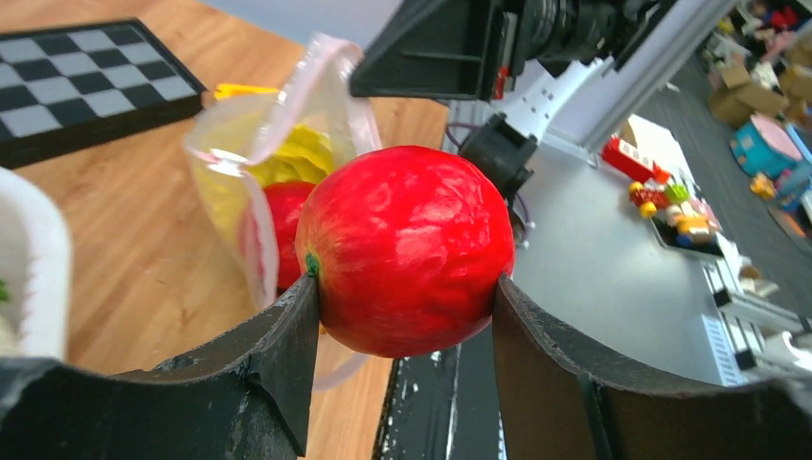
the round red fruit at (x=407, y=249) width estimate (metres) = 0.067
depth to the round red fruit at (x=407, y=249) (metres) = 0.120
